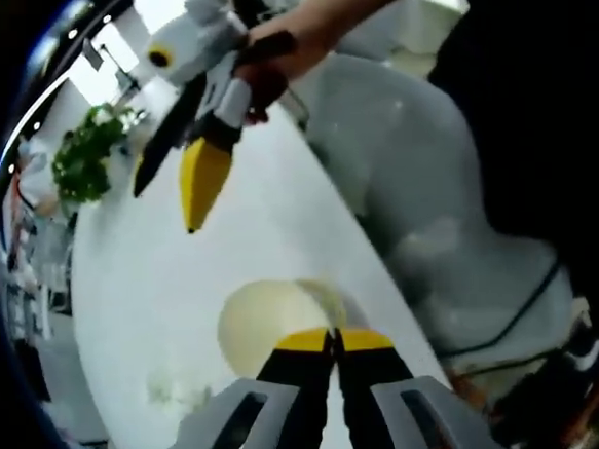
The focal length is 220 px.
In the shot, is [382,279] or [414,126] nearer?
[414,126]

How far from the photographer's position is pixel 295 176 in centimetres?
34.1

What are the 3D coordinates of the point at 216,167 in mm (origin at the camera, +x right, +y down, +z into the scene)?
(-55, -37, 133)

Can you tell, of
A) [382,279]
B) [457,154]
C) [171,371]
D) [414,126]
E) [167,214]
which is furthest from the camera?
[167,214]

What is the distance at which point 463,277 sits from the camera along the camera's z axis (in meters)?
0.179

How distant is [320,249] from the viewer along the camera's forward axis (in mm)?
287

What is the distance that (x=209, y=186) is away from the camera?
0.431ft

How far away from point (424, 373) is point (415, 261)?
148 mm

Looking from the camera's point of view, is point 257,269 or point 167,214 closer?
point 257,269

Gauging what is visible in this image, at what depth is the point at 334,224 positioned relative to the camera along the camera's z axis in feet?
0.962

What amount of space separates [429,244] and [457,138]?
0.127 meters

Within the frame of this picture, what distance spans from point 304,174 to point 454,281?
0.259 metres

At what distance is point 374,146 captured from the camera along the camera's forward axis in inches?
10.38

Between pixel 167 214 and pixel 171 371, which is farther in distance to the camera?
pixel 167 214

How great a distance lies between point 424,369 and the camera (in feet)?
0.627

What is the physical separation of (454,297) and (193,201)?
26.3cm

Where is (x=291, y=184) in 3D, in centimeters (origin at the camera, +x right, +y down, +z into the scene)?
(-1.3, -6.2, 33.7)

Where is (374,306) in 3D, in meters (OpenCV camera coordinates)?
(0.089, 0.100, 0.241)

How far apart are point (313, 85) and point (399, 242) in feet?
0.900

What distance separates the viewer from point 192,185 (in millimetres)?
122

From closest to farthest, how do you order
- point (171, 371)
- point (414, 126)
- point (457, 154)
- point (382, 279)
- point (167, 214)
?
point (457, 154), point (414, 126), point (382, 279), point (171, 371), point (167, 214)

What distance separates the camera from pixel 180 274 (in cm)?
34.2

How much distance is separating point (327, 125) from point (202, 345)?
39.7 centimetres
